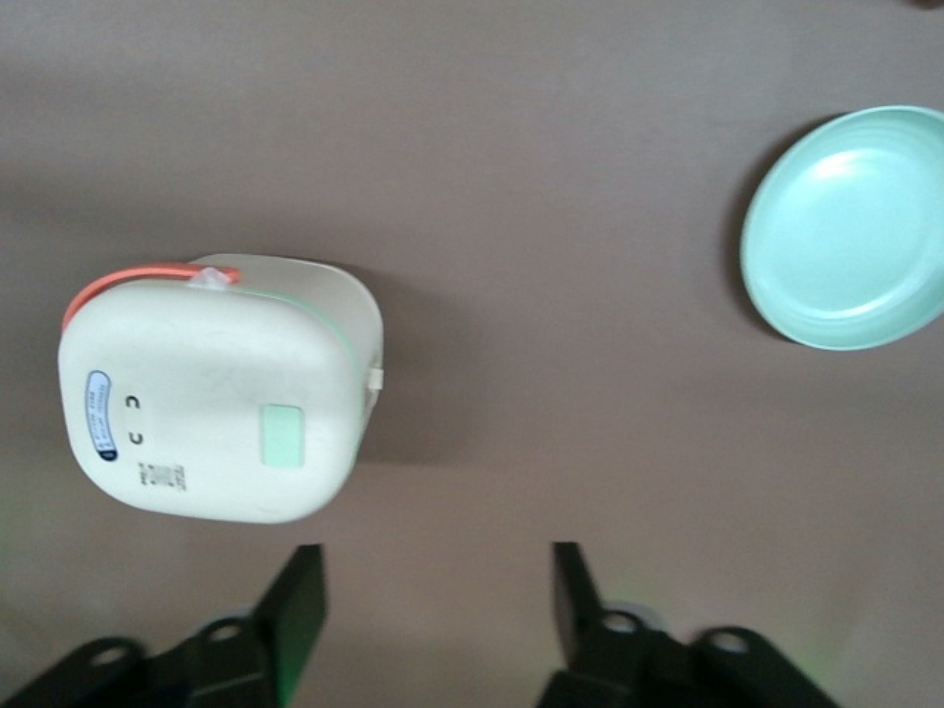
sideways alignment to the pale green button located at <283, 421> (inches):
left by 4.5
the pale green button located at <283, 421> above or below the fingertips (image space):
above
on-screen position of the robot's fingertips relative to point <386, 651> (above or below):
above
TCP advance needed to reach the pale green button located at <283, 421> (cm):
20.2
